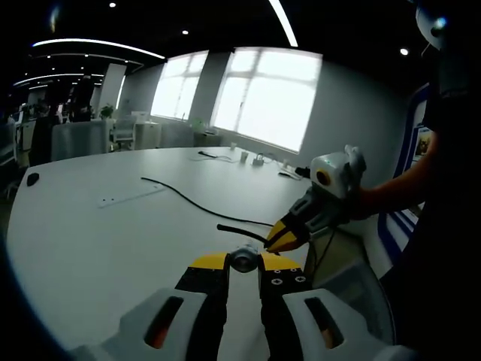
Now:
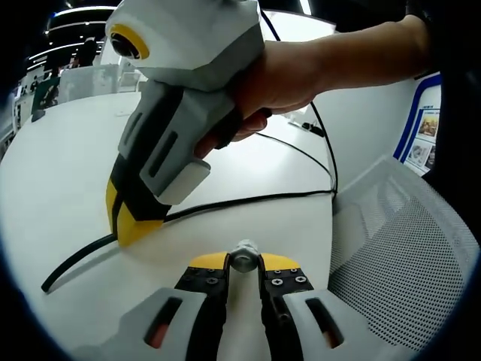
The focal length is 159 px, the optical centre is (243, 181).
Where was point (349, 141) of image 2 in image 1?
hidden
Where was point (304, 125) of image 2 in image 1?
[298, 171]
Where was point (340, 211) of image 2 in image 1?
hidden
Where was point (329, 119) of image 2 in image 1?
hidden
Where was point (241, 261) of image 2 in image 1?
moved
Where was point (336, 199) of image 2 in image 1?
hidden
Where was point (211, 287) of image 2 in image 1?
on the gripper
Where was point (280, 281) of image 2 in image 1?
on the gripper
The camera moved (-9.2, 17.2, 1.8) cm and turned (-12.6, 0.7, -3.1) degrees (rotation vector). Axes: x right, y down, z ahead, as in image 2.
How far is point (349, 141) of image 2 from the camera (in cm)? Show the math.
In image 1: hidden, so can't triangulate
Depth by eye ≈ 191.8 cm
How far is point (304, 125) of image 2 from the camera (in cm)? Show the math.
In image 1: (298, 171)
Lens distortion: too large to triangulate
Depth by eye ≈ 160.1 cm
